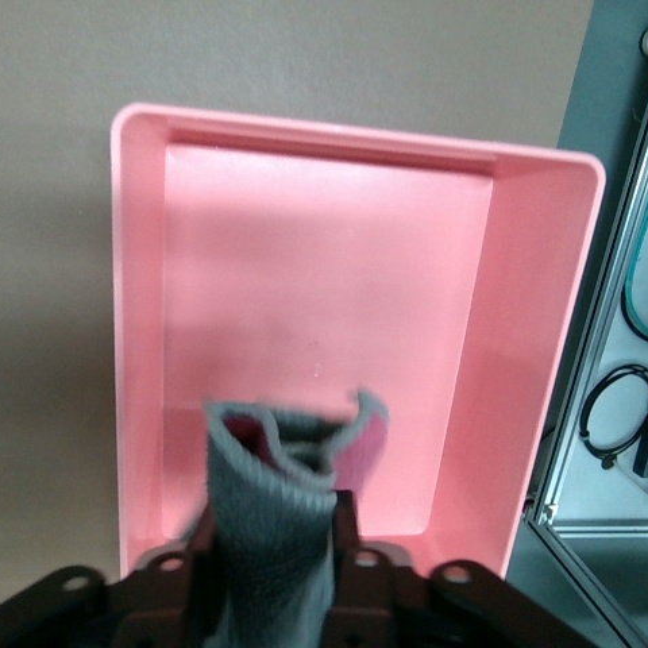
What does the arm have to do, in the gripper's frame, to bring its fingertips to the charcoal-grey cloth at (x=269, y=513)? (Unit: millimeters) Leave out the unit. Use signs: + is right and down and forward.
(-1, -18, -35)

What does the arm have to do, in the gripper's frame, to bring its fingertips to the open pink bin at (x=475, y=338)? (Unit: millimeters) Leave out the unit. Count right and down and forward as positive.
(+128, -26, +220)

